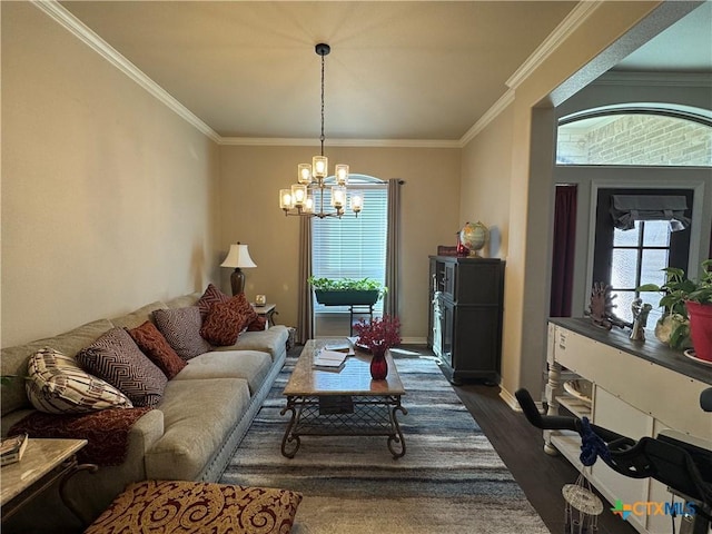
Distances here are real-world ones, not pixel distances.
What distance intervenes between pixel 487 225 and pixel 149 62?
364 centimetres

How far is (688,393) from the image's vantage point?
1.39 m

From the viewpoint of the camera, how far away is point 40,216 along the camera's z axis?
210 centimetres

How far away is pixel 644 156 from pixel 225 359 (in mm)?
4415

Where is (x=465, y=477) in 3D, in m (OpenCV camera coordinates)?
(0.70, 1.34, 2.19)

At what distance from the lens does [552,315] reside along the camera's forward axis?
3564mm

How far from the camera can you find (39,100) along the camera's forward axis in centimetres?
209

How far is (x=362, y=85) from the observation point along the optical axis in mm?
3207

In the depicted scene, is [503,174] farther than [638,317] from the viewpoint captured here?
Yes

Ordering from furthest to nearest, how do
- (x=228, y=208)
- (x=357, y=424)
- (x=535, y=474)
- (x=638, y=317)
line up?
(x=228, y=208) > (x=357, y=424) > (x=535, y=474) > (x=638, y=317)

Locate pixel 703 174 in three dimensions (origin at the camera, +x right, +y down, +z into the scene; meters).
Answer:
(3.39, -0.91, 3.34)

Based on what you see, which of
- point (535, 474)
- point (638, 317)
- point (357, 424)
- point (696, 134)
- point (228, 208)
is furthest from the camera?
point (228, 208)

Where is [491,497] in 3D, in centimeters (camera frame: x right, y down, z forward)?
(80, 136, 202)

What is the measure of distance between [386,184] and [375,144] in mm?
586

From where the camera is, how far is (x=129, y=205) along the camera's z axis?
2938 mm

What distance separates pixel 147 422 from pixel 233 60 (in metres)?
2.67

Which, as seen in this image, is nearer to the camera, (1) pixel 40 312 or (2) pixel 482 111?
(1) pixel 40 312

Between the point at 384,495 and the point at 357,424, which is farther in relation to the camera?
the point at 357,424

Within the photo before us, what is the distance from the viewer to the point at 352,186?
200 inches

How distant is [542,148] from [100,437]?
3550 mm

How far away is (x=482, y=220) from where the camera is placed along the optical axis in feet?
13.7

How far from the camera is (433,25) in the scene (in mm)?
2297

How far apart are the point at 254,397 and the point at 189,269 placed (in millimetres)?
2050
